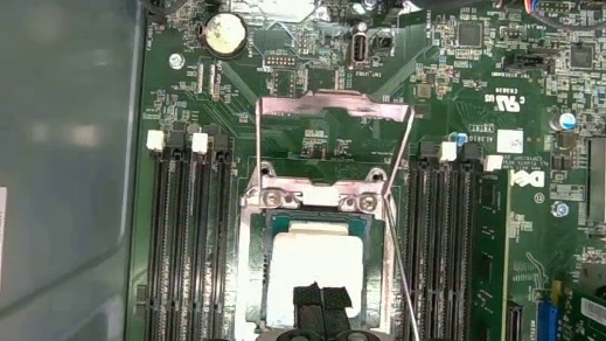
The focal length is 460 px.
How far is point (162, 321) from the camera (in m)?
0.224
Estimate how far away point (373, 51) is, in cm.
23.3
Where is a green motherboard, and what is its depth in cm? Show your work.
Location: (333, 120)
Edge pixels: (137, 173), (588, 198)
Size in pixels = √((588 − 137)² + (198 − 173)²) = 452 px
True size ≈ 22.8 cm
Depth = focal length × true size ÷ size in pixels = 460 × 22.8 ÷ 452 = 23.2 cm
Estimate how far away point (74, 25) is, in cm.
16.2
